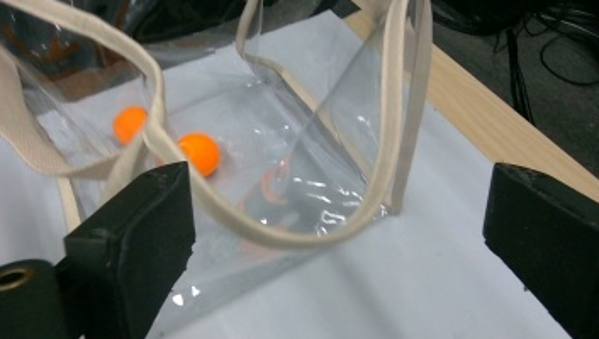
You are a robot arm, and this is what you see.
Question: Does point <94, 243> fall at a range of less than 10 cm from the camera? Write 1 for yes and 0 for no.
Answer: 1

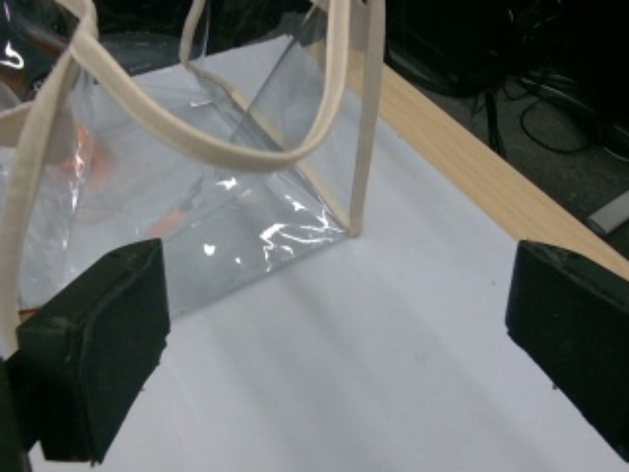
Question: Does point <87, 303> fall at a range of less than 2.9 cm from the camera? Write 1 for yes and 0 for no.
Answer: 0

